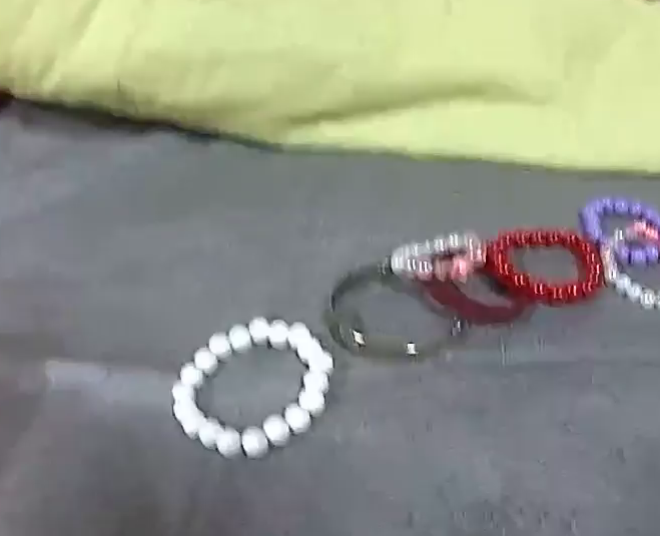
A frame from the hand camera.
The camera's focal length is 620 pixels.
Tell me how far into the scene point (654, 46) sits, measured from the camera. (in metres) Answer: 0.44m
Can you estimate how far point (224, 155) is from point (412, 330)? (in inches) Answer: 9in
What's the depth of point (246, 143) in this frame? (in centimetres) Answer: 44cm
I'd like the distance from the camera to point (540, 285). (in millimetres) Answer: 276mm
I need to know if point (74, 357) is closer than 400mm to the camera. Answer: yep
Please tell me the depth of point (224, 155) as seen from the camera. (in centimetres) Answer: 42cm
